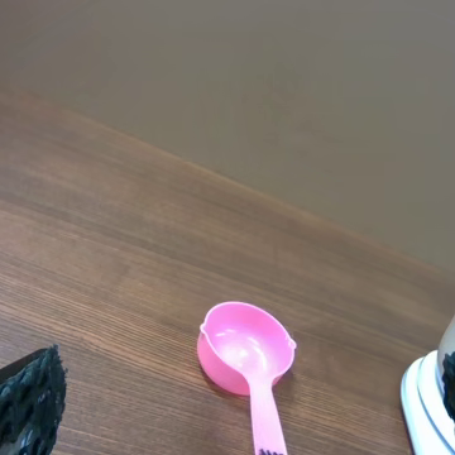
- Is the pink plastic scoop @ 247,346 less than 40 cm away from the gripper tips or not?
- Yep.
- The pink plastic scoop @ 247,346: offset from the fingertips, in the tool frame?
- 1.4 cm left, 16.2 cm down and 18.8 cm forward.
